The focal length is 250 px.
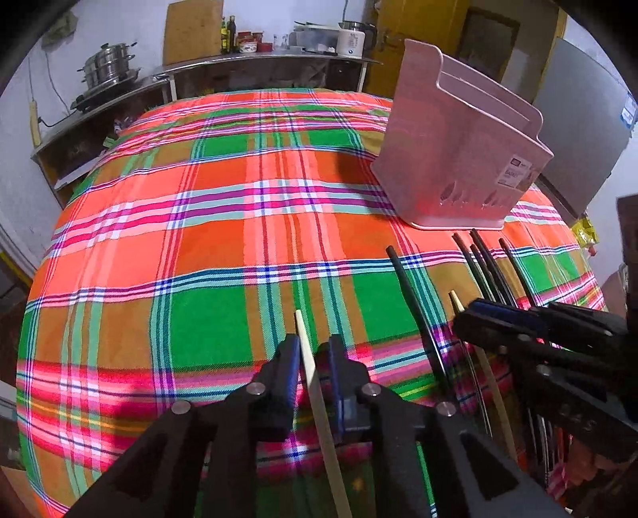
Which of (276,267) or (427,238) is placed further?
(427,238)

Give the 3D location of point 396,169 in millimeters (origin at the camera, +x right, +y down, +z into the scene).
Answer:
(68, -93, 186)

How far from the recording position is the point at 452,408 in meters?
0.064

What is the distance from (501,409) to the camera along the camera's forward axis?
0.110 metres

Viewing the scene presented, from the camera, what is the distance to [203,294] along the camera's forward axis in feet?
0.423

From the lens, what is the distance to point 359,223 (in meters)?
0.175

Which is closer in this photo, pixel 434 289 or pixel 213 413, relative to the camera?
pixel 213 413

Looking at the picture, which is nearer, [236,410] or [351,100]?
[236,410]

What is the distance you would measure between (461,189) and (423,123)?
60mm

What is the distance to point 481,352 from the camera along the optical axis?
130 mm

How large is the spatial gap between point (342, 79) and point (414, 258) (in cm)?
165.0

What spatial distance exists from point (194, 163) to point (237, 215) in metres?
0.092

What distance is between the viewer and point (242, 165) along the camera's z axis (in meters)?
0.194

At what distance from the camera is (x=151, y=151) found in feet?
0.662

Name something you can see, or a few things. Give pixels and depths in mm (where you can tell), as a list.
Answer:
- holder (446, 159): 135 mm
- bright plaid cloth (199, 238): 148 mm
- grey fridge (577, 132)
- kettle (369, 32)
- pale wooden chopstick (314, 378): 113 mm

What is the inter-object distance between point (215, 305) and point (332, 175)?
0.149 m

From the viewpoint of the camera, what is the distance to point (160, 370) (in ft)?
0.343

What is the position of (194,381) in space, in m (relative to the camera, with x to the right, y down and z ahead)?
(-0.062, 0.052, 0.106)
